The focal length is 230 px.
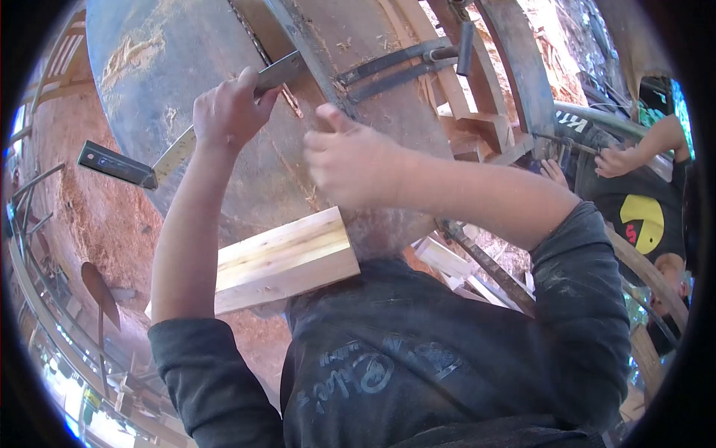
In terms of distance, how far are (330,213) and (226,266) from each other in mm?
219

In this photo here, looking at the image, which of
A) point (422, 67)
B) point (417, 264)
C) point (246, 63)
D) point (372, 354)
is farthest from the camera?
point (417, 264)

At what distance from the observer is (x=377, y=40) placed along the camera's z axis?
323 millimetres

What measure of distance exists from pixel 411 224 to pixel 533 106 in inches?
24.19

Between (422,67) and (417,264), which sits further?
(417,264)

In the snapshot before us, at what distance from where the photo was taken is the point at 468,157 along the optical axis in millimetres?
529

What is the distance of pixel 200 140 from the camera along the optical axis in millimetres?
240

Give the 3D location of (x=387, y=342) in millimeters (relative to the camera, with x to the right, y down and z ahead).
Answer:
(32, 123, 200)

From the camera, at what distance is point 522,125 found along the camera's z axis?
1.831 feet

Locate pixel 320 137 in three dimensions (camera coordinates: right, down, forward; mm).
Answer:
(-41, -92, 253)

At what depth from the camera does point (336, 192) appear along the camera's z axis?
0.259 meters

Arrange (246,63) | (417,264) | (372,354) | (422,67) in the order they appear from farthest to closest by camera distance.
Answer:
1. (417,264)
2. (422,67)
3. (246,63)
4. (372,354)

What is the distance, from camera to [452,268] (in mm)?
1378

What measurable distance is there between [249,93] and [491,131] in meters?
0.600

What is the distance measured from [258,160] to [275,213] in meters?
0.107

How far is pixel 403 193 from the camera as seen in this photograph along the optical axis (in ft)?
0.777

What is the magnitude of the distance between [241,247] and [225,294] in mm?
122

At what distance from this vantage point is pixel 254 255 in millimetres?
372

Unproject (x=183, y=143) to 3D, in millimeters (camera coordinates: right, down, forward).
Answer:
(-268, -114, 269)

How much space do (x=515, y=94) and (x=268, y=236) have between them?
2.605ft

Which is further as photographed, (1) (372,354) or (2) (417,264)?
(2) (417,264)

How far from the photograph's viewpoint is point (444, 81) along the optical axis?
374 millimetres
